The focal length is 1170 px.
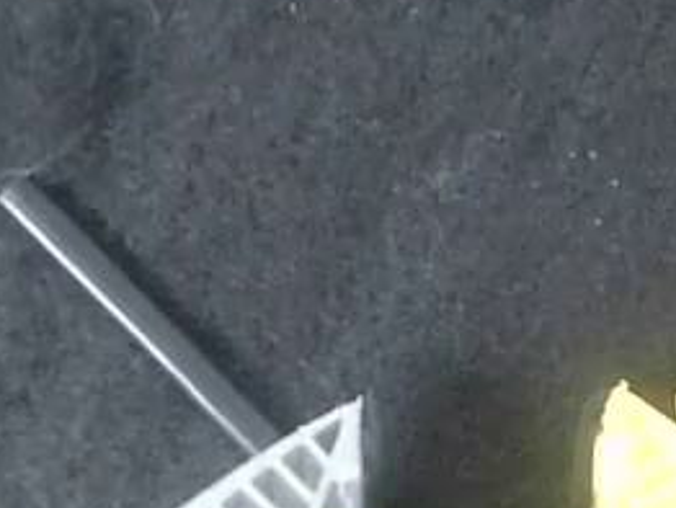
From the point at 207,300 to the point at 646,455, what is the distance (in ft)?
0.172

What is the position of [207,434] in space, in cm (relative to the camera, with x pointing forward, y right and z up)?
(13.5, -1.4, -2.0)

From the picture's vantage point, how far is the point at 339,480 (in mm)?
116

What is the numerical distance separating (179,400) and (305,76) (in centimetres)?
3.9

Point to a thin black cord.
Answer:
[122, 305]

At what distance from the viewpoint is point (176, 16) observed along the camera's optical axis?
0.134 meters

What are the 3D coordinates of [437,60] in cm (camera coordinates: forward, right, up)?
(13.2, 1.1, 2.2)

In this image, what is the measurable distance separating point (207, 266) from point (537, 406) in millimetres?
40

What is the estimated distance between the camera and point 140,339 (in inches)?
5.30

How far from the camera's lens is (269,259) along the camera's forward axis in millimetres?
134

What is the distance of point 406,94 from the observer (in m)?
0.132

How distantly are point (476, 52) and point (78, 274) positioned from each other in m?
0.051

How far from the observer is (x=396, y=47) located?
0.434 feet

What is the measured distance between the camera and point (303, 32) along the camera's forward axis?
133 millimetres

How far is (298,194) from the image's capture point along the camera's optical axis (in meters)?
0.133
